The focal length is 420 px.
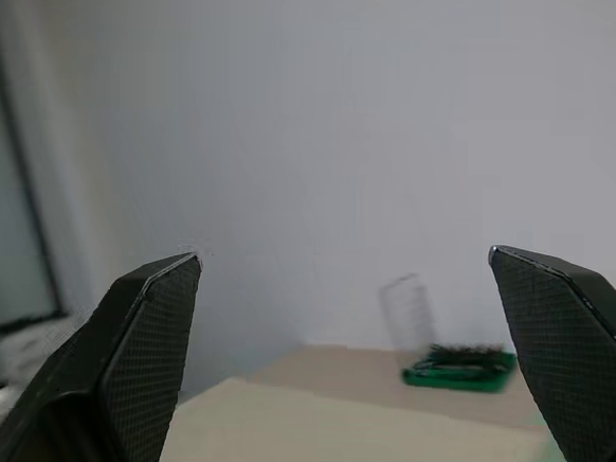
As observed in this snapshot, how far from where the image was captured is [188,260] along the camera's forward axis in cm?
9.7

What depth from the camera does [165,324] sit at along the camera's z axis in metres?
0.08

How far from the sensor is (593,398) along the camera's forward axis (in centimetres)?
6.6

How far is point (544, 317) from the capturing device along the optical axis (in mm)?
80

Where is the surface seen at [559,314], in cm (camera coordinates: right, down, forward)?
(4.6, 1.5, 7.5)

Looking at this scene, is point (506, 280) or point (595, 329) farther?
point (506, 280)

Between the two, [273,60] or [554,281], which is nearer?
[554,281]

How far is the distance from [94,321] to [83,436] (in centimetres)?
1.7

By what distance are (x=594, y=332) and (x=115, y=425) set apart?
0.247 feet

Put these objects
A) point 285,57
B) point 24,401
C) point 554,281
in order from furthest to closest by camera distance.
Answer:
point 285,57, point 554,281, point 24,401

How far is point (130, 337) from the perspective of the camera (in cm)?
6.5

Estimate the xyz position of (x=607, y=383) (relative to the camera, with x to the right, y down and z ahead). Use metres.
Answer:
(0.046, 0.024, 0.063)

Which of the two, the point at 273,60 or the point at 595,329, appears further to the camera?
the point at 273,60

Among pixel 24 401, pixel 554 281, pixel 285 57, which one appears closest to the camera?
pixel 24 401

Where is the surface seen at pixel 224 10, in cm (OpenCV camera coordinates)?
(-17.7, -47.0, 88.8)

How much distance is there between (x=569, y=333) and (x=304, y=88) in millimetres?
831

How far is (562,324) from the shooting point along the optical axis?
0.07 m

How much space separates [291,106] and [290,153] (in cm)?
9.5

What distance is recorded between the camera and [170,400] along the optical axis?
0.08 m

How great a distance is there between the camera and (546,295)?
0.08 m

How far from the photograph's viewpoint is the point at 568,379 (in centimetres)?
7.2

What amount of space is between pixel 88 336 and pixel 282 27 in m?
0.89

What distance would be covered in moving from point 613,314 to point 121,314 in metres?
0.08
